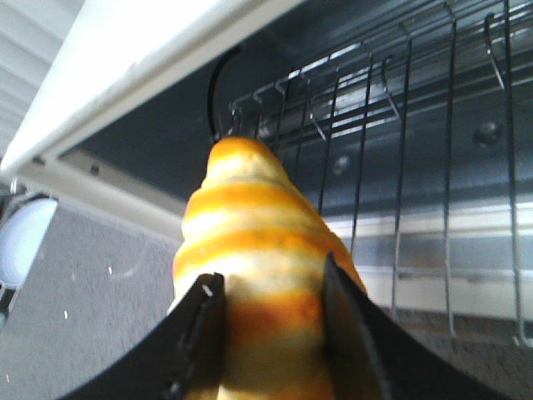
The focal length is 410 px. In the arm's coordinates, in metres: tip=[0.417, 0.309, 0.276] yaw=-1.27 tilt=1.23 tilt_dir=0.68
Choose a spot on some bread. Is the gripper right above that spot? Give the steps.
Bread: at (252, 231)
Spot straight below the gripper: (274, 303)
Offset right in the picture ≈ 0.011 m, after correcting for the viewing angle (in raw pixels, the point is left of the landing spot)
Offset up in the picture ≈ 0.010 m
Picture right, in the arm's axes = (cos(yaw), sin(yaw)) = (cos(-1.27), sin(-1.27)) = (0.296, -0.955)
Picture up, in the arm's axes = (-sin(yaw), cos(yaw)) = (0.955, 0.296)
Move = offset right * picture right + offset up * picture up = 0.011 * (0.296, -0.955) + 0.010 * (0.955, 0.296) = (0.013, -0.008) m
New position = tip + move = (0.417, 0.309) + (0.013, -0.008) = (0.430, 0.301) m
Distance to move = sqrt(0.013^2 + (-0.008)^2) = 0.015 m
Lined up (within 0.02 m)? 0.015 < 0.02, so yes
